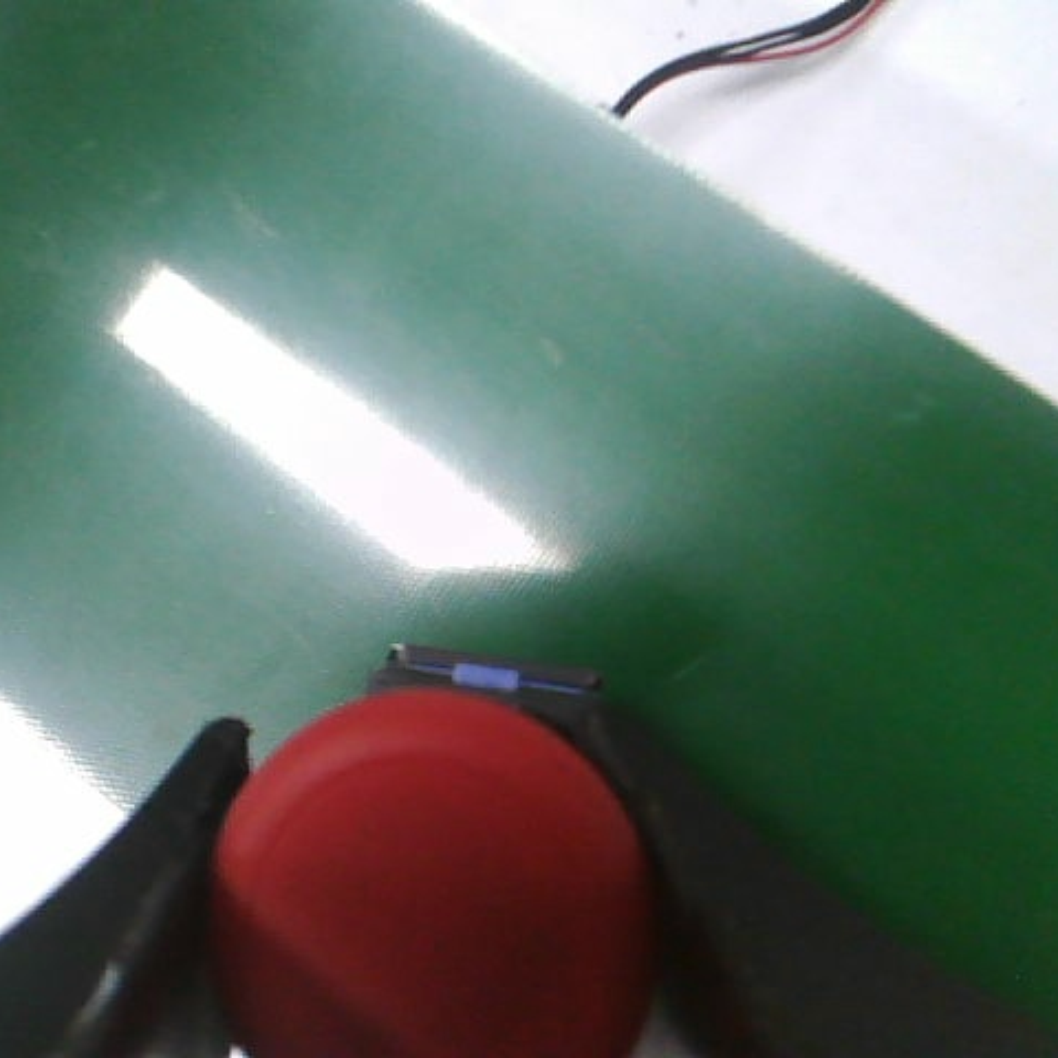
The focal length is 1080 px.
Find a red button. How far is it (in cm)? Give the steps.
Location: (433, 880)
Opposite edges: (214, 873), (649, 873)
Apparent span = 649 - 214 = 435 px
True span ≈ 3.5 cm
Depth = focal length · true span / apparent span = 1080 · 3.5 / 435 = 8.7 cm
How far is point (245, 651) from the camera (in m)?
0.192
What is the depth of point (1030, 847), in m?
0.173
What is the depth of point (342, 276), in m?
0.195
